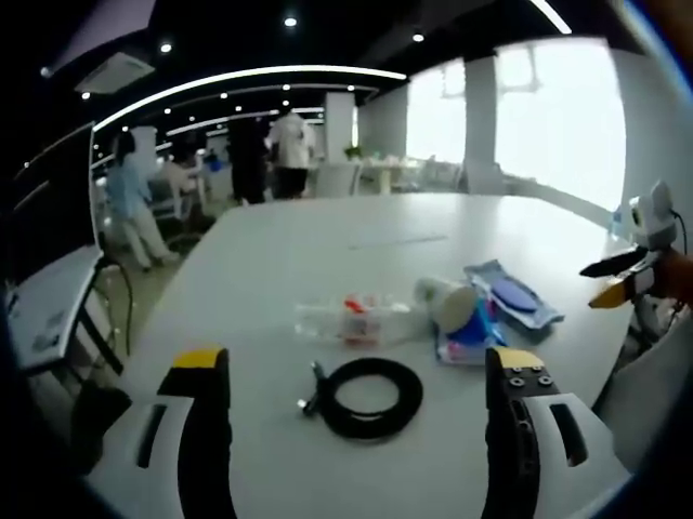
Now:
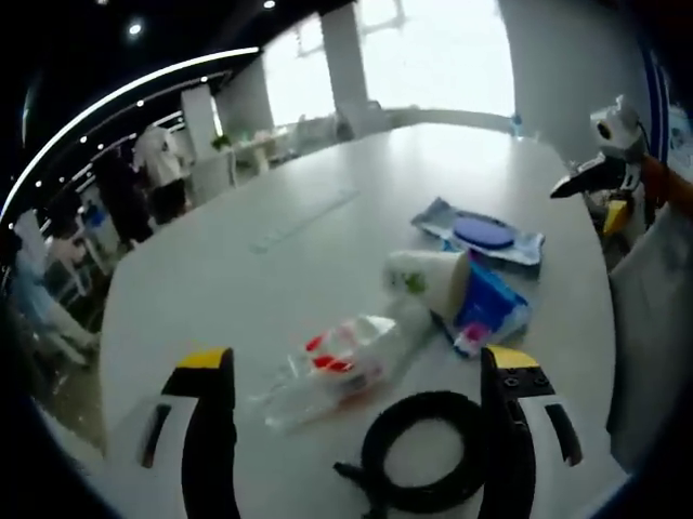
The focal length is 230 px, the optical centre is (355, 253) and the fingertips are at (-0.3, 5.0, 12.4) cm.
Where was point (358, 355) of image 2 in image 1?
[371, 310]
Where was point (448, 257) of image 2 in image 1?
[457, 286]
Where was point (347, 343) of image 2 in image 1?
[370, 303]
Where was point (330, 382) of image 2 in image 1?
[347, 316]
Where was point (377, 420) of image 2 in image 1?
[357, 360]
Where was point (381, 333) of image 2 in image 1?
[394, 308]
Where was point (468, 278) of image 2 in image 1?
[472, 314]
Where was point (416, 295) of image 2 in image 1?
[426, 302]
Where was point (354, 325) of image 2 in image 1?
[381, 297]
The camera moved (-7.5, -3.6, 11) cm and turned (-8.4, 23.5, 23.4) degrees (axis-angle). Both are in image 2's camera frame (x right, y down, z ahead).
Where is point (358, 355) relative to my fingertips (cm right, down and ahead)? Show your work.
Same point in image 1: (371, 310)
Lens distortion: too large to triangulate
Estimated depth ~ 16.0 cm
Right of the camera ~ 0.2 cm
Down from the camera ~ 7.7 cm
From the fingertips = (right, down, depth) - fingertips = (0.2, 7.7, 16.0) - (-0.3, 5.0, 12.4) = (0.5, 2.7, 3.6) cm
Between the fingers? no
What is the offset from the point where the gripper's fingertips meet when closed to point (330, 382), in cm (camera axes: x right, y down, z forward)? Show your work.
Same point in image 1: (347, 316)
Lens distortion: too large to triangulate
Estimated depth ~ 14.8 cm
Right of the camera ~ -1.8 cm
Down from the camera ~ 9.4 cm
From the fingertips = (right, down, depth) - fingertips = (-1.8, 9.4, 14.8) - (-0.3, 5.0, 12.4) = (-1.5, 4.4, 2.4) cm
Between the fingers? no
